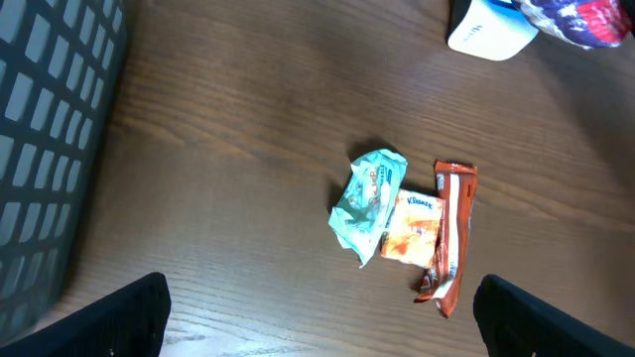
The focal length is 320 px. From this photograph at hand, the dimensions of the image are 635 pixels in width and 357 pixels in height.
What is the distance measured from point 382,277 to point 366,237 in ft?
0.222

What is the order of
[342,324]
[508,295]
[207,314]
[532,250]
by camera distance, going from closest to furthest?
1. [508,295]
2. [207,314]
3. [342,324]
4. [532,250]

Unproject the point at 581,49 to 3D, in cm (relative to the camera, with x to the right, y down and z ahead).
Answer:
(35.7, -17.8, 43.4)

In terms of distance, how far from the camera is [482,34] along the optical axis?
1.171 feet

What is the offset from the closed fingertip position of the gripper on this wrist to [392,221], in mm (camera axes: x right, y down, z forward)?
(74, 9, 232)

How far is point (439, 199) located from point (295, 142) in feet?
0.543

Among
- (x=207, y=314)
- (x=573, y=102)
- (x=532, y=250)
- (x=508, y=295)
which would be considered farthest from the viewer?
(x=573, y=102)

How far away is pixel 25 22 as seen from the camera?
178 mm

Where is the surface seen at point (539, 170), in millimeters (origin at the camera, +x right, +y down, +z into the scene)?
(274, -12, 400)

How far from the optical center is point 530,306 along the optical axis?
73mm

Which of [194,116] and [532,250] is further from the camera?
[532,250]

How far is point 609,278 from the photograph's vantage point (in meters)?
0.399

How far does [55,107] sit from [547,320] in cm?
29.1

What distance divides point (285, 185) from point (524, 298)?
0.922 feet

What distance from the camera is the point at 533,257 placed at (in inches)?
15.14

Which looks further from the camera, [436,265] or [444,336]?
[444,336]

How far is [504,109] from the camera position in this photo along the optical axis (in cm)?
40.2

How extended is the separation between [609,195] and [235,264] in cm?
47.4

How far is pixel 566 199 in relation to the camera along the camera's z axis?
40.2 centimetres

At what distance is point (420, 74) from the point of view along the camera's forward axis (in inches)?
15.22

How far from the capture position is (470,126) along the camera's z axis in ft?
1.280

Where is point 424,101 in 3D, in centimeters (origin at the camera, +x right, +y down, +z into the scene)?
(12.4, -9.3, 38.3)

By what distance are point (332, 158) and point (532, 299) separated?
28.7 centimetres

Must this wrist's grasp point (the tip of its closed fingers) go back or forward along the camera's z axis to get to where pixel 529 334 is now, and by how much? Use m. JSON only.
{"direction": "back", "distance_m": 0.022}

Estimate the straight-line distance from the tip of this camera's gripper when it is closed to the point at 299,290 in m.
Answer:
0.252

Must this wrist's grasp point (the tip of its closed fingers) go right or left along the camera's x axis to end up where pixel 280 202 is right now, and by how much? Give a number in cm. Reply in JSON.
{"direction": "left", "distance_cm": 4.1}

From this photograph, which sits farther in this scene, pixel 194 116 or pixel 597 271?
pixel 597 271
